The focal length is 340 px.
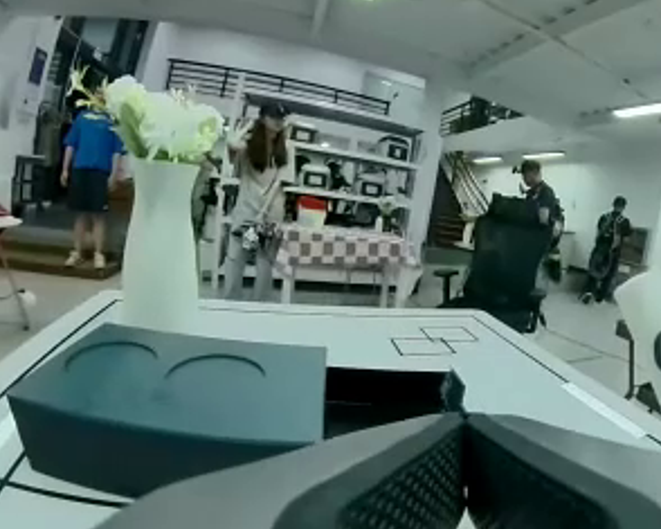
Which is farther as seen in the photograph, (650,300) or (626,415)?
(626,415)

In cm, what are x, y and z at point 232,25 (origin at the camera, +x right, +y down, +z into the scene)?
(-129.8, -262.9, 359.6)

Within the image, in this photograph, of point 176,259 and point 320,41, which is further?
point 320,41

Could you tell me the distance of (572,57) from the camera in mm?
2516

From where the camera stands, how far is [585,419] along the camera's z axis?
313mm

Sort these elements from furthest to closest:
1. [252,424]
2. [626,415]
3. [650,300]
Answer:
1. [626,415]
2. [252,424]
3. [650,300]

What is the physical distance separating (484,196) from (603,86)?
281.9 cm

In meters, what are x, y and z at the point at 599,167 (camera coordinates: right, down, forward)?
(4.055, -1.578, 3.991)

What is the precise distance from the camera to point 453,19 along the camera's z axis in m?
2.735

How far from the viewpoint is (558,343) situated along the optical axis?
2.532 meters

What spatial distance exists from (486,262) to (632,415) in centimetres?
180.0

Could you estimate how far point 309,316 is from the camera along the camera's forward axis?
0.657 meters

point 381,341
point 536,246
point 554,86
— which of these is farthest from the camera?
point 554,86

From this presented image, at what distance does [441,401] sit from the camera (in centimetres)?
36.2

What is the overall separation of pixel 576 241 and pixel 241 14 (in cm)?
560.2

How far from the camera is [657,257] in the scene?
3369 millimetres

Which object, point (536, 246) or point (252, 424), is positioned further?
point (536, 246)

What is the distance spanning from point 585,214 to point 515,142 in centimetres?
166.2

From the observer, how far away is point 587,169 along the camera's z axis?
4.156m

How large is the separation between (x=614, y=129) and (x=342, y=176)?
3.973 meters

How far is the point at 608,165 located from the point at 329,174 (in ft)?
13.946

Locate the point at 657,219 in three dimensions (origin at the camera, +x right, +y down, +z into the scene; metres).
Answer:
(4.529, -0.655, 3.242)

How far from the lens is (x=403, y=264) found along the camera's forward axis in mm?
2220
